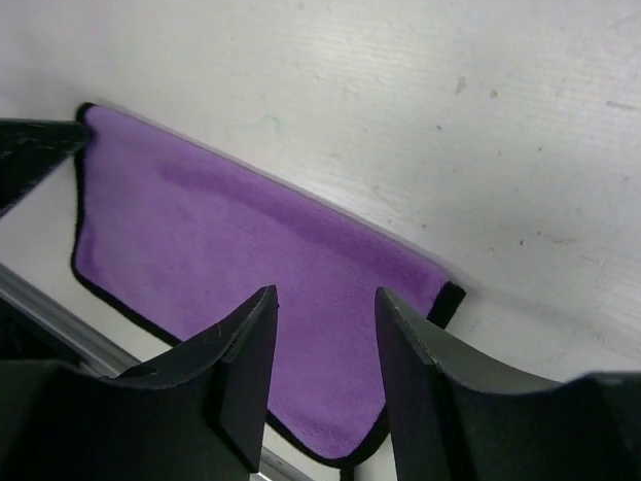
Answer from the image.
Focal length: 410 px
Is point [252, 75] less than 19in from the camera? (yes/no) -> yes
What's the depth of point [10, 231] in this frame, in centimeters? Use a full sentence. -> The estimated depth of point [10, 231] from the camera is 42.3cm.
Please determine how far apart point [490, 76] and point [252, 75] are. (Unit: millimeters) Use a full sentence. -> In the real scene, point [490, 76] and point [252, 75] are separated by 133mm, point to point.
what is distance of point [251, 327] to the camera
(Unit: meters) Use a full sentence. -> The depth of point [251, 327] is 0.101m.
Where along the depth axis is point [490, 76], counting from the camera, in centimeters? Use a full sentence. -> Measured from the camera, point [490, 76] is 17.8cm away.
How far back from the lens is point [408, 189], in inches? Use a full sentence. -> The range from the camera to point [408, 189] is 8.1in.
